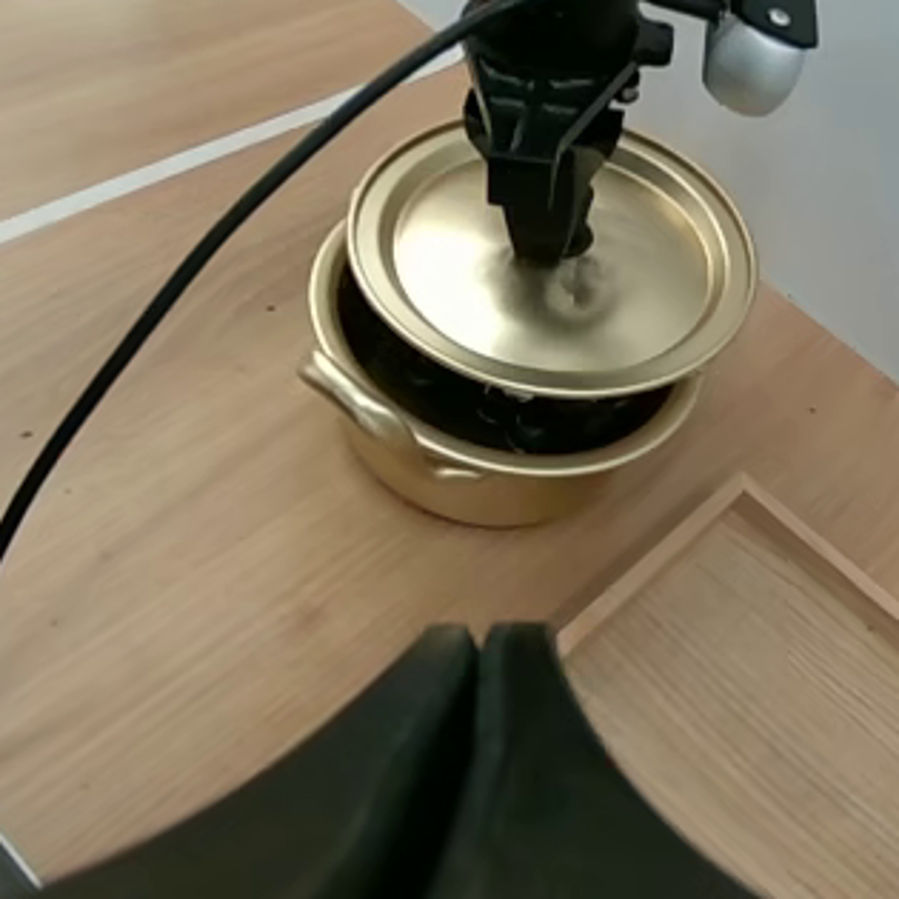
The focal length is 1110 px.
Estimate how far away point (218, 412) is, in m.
0.470
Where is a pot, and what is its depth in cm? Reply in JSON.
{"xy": [469, 483], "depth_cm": 43.2}
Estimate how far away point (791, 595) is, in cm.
48.1
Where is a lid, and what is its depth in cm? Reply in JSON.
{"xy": [615, 321], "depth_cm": 43.6}
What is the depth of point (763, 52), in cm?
33.1
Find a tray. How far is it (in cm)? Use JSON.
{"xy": [780, 706], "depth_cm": 44.2}
